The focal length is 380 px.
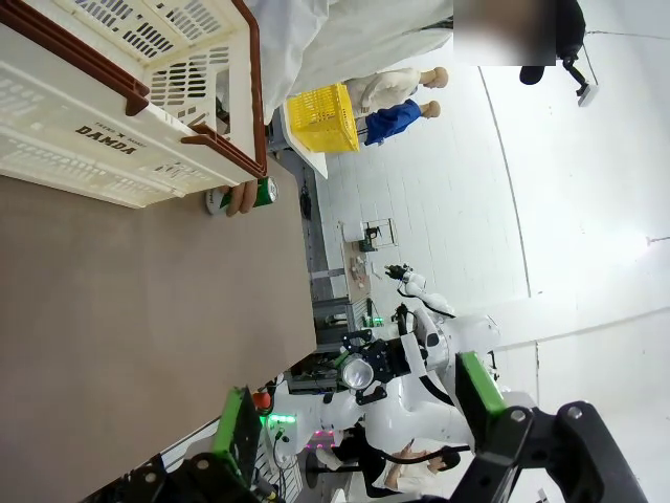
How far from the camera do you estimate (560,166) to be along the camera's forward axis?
4160 mm

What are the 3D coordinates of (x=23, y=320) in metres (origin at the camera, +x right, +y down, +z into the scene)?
(-0.318, 0.049, 0.279)

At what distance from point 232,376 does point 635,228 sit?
16.884ft

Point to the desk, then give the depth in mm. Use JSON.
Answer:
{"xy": [127, 334], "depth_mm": 434}

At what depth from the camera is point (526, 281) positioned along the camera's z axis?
4292mm

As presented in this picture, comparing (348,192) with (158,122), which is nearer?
(158,122)

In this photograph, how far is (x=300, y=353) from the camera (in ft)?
3.57

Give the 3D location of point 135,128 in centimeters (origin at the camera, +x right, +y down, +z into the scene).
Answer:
(-16.9, -11.7, 26.2)

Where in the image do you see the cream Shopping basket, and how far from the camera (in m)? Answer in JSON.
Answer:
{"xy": [64, 115], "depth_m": 0.212}

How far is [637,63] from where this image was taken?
3672 mm

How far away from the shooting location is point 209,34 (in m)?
0.47

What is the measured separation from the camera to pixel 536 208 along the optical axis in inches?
167.78

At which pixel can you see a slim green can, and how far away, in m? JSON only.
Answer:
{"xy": [263, 192], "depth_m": 0.672}

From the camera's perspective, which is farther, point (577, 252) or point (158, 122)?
point (577, 252)

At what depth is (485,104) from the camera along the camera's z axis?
444.0 centimetres

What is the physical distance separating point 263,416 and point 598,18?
6445mm

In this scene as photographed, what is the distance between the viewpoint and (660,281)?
368.4 cm

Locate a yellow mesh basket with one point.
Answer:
[319,115]

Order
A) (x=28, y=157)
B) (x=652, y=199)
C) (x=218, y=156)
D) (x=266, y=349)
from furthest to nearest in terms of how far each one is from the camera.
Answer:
(x=652, y=199) > (x=266, y=349) > (x=218, y=156) > (x=28, y=157)

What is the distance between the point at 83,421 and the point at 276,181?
0.85 metres

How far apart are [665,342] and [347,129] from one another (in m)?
4.97
